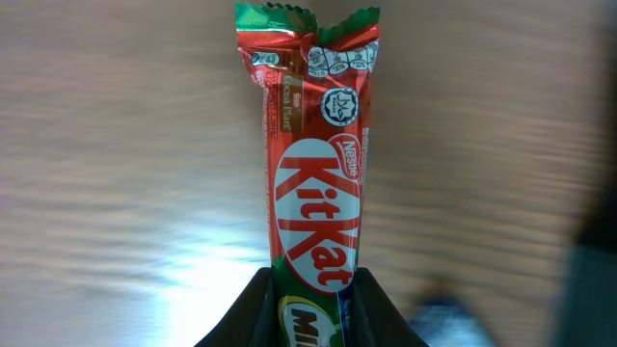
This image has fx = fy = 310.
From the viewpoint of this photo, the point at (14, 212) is 180 mm away.
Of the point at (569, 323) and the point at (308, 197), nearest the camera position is the point at (308, 197).
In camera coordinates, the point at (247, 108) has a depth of 191 mm.
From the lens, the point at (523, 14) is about 208 mm away.
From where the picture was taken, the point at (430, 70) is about 203 mm away.
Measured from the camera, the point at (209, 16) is 184 mm away.
